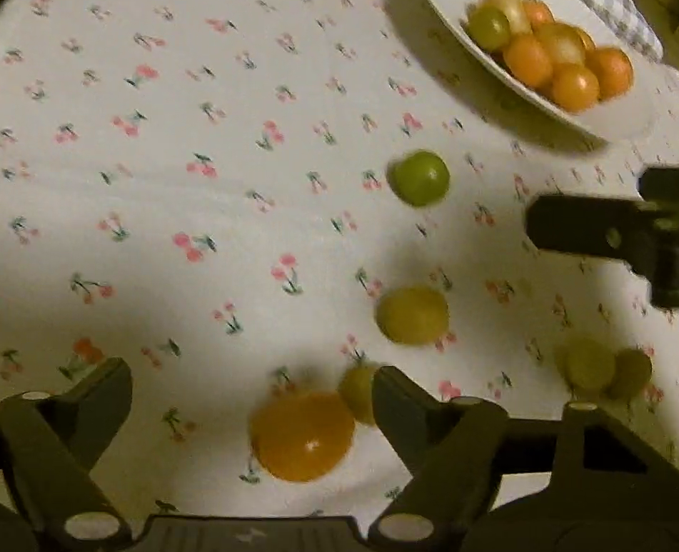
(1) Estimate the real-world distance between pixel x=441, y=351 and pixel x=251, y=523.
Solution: 0.181 m
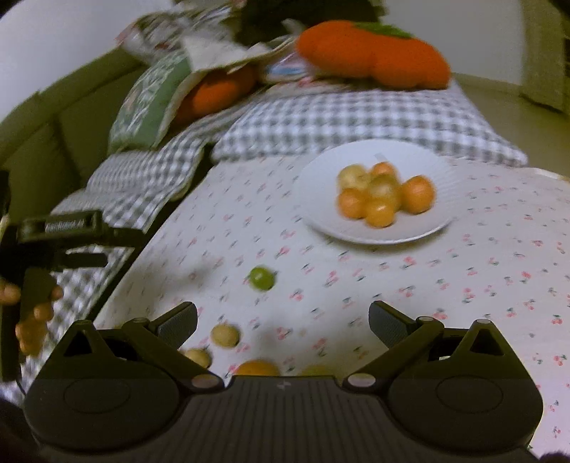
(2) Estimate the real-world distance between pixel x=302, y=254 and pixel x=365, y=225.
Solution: 0.081 m
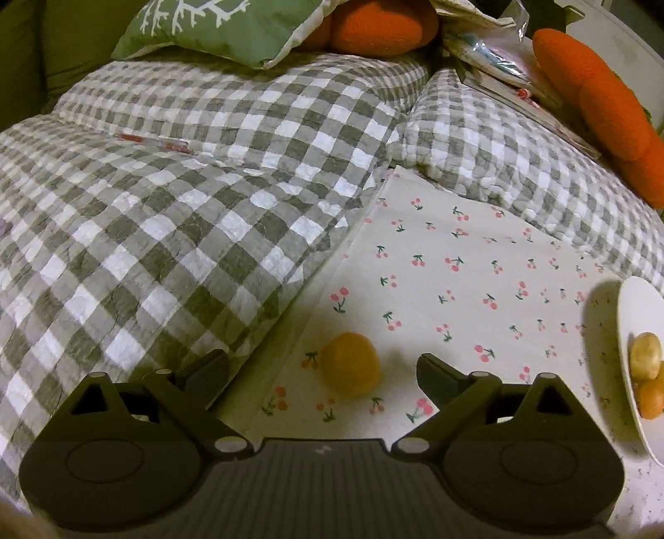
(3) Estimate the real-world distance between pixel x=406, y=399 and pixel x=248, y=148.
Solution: 0.221 m
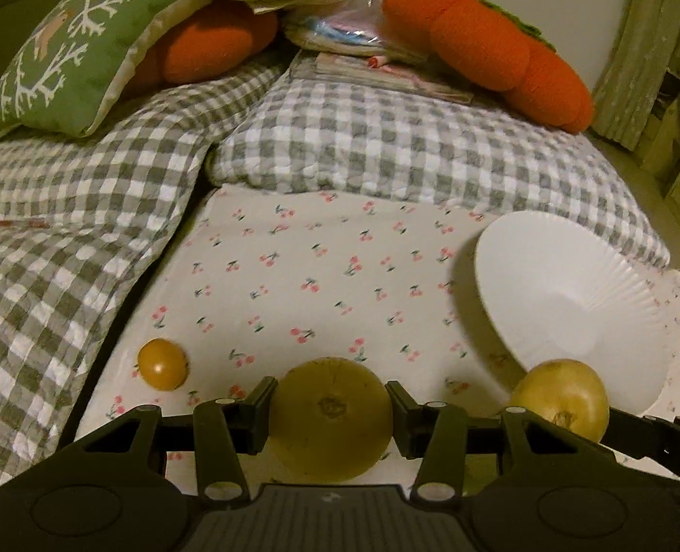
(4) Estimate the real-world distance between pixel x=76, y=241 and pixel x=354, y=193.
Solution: 0.264 m
